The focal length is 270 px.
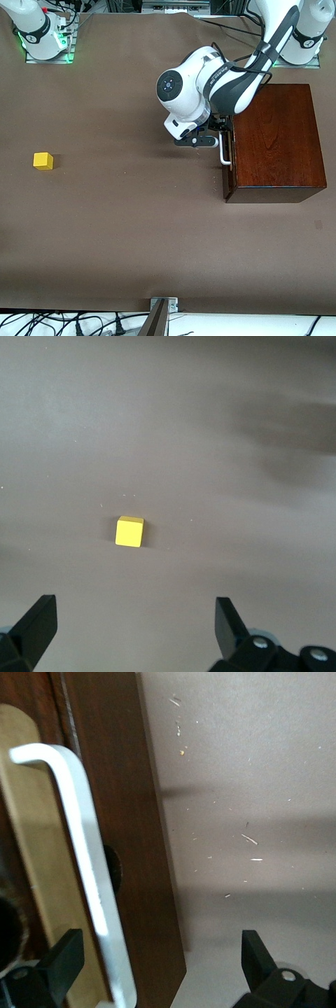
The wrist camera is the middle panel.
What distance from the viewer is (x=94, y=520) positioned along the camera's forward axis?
57.4 cm

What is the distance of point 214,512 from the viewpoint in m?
0.570

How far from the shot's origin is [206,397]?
0.533 metres

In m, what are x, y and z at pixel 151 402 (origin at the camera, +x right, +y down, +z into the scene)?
(-0.033, -0.202, 0.535)

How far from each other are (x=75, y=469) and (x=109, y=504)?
101 millimetres

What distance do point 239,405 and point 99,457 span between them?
298mm

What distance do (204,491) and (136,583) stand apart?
0.251 meters

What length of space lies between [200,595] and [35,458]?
0.461 metres

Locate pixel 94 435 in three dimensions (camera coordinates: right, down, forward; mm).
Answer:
(-151, -139, 545)

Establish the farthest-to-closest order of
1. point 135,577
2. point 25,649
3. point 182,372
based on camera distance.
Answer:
point 135,577 → point 182,372 → point 25,649

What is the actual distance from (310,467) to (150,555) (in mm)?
375

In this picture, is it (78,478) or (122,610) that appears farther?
(122,610)

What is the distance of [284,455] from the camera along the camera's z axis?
0.551 meters

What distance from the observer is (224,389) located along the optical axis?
53.1cm

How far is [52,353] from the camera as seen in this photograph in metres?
0.521

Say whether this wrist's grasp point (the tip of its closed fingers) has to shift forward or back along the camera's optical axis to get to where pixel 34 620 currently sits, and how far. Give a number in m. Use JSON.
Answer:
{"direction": "back", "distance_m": 0.044}

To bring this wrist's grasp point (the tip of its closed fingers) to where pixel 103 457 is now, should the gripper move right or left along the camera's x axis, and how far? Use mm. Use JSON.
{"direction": "left", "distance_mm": 116}

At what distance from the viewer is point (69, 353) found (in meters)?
0.521

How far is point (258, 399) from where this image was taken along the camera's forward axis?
534 millimetres

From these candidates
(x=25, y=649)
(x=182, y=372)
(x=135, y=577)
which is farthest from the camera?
(x=135, y=577)

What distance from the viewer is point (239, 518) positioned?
0.572m

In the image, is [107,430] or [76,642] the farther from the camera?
[76,642]

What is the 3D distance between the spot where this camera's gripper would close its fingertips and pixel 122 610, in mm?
486

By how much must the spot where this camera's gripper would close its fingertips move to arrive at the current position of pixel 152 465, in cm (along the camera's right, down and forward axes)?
(-1.5, -14.0, 39.2)

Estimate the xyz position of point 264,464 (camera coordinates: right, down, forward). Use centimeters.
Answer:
(19.4, -8.0, 55.4)

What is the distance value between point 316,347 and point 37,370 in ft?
1.774
